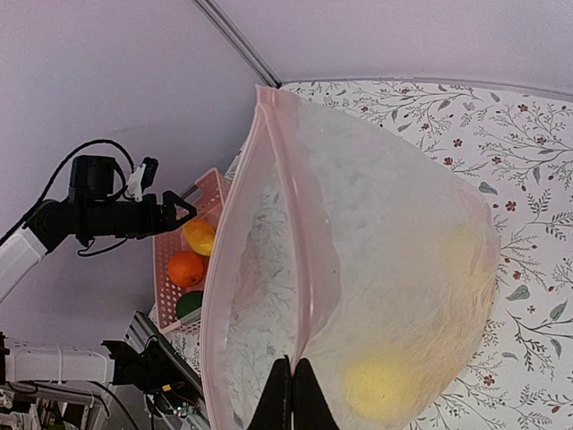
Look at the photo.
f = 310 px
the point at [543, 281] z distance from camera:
28.8 centimetres
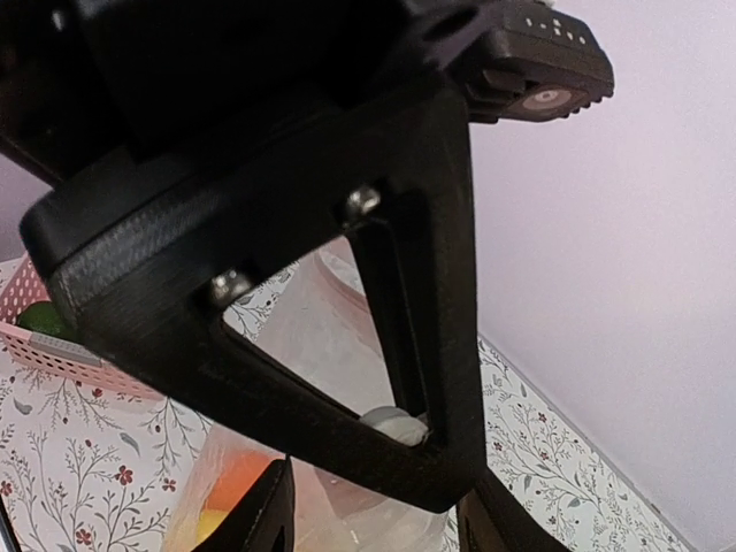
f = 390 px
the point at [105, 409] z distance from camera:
32.9 centimetres
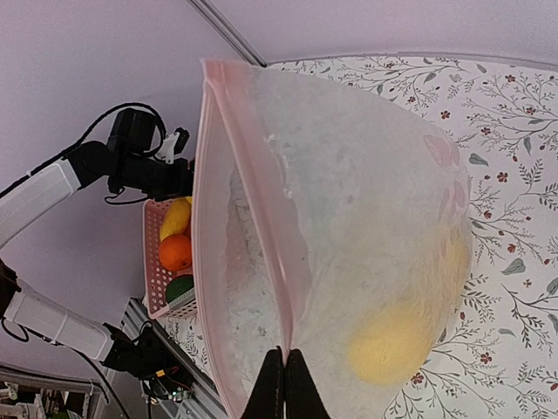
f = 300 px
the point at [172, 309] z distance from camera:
47.6 centimetres
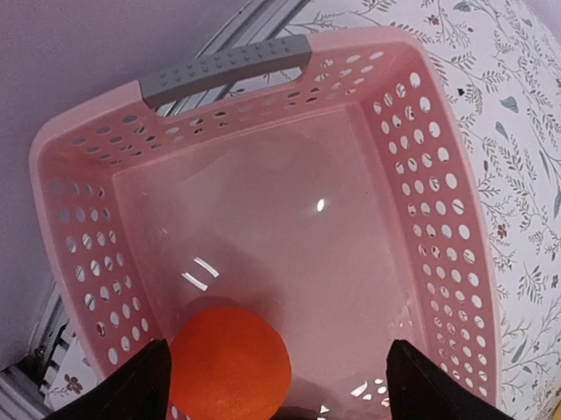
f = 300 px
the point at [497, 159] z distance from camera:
23.3 centimetres
